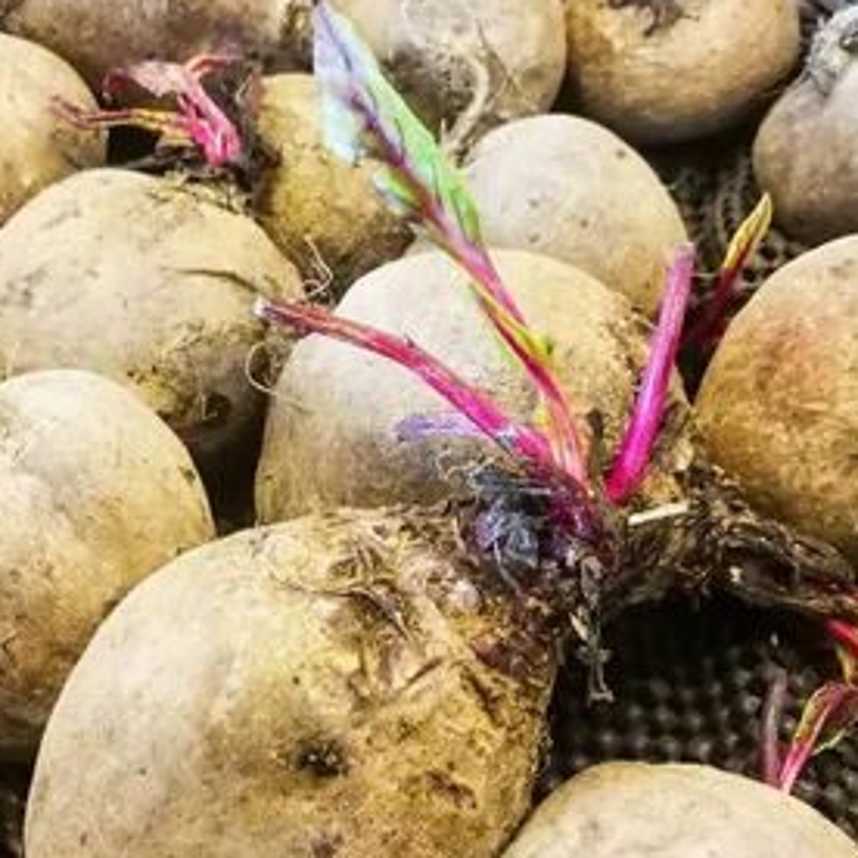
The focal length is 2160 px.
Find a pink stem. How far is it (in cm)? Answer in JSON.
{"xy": [452, 393], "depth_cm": 33.5}
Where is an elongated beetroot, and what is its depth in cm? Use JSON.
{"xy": [343, 669], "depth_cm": 32.1}
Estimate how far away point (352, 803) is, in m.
0.320
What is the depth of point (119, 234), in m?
0.409
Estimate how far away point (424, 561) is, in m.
0.333
